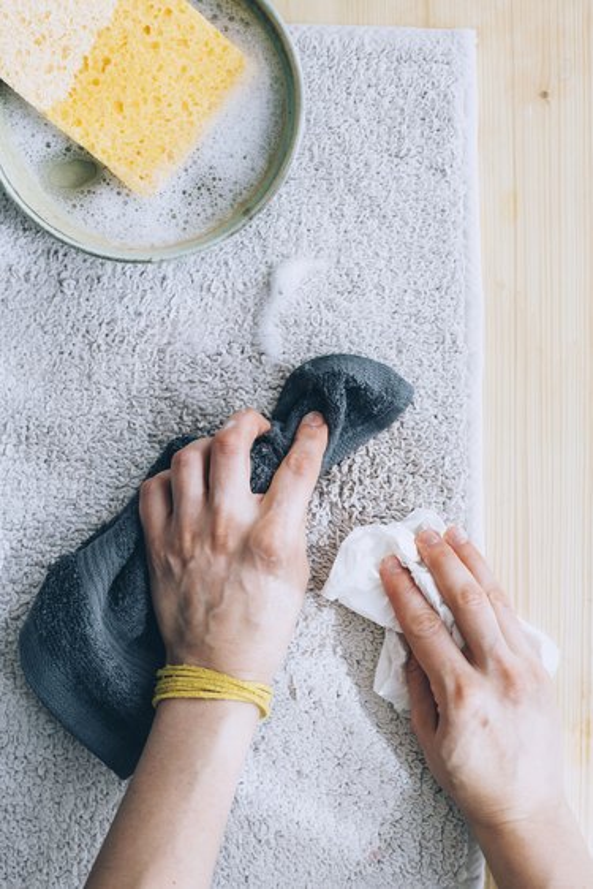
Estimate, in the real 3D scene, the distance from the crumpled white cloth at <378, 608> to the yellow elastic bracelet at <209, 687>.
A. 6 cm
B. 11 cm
B.
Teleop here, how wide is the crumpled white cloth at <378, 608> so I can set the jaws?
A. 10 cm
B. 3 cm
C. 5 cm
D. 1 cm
A.
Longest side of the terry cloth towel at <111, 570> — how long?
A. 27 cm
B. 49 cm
A.
